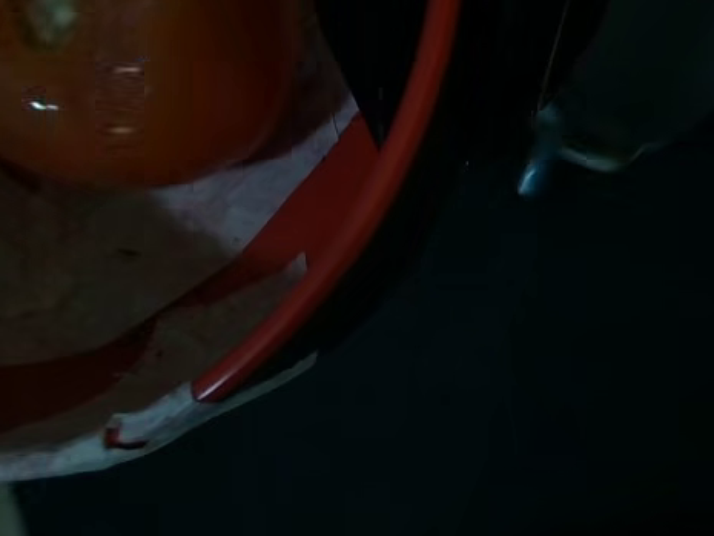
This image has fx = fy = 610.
> Does the spot at pixel (410, 181) sit beyond the 30 millimetres mark from the camera? Answer yes or no.
Yes
> For the orange round fruit @ (97, 17) and the spot at pixel (42, 318), whose distance to the camera is larger?
spot at pixel (42, 318)
> Of the spot at pixel (158, 223) and the spot at pixel (66, 65), which has the smaller depth?
spot at pixel (66, 65)
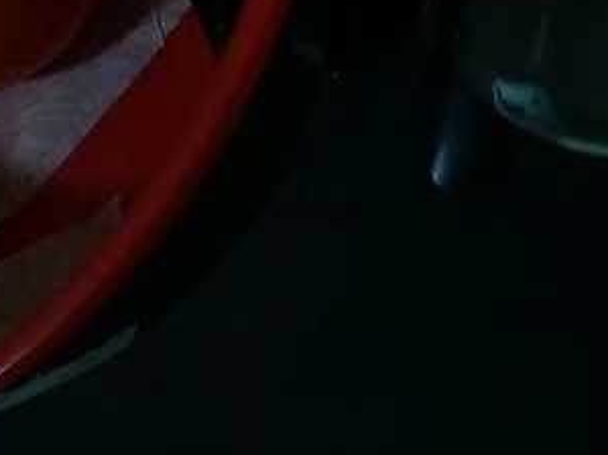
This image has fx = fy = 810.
> Does the spot at pixel (114, 124) sit beyond the 60 millimetres mark from the camera? Answer yes or no.
Yes
> For the spot at pixel (33, 1) and the spot at pixel (21, 98), whose distance to the camera is larger?
spot at pixel (21, 98)
> Of the spot at pixel (66, 338) and the spot at pixel (13, 224), which has the smaller depth?
spot at pixel (66, 338)
